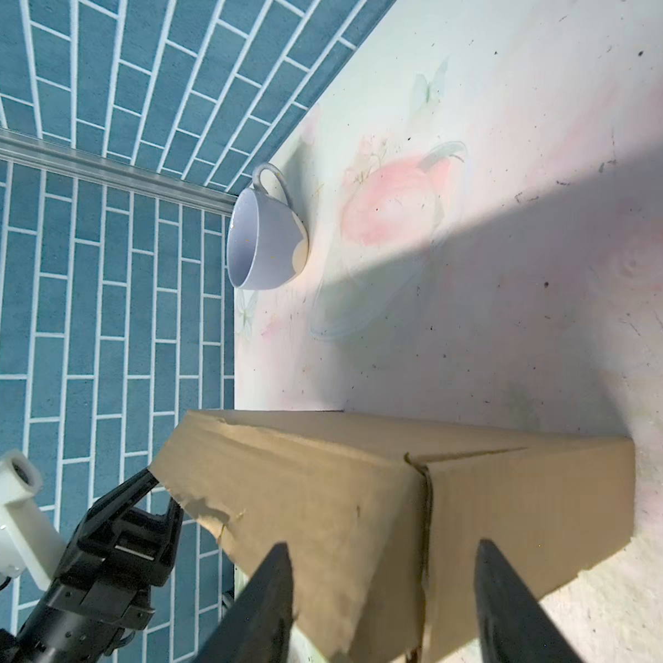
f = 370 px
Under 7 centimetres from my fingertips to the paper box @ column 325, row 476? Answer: yes
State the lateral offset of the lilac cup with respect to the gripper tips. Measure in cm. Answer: left by 13.3 centimetres
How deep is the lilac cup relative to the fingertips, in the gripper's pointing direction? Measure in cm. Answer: 38.7 centimetres
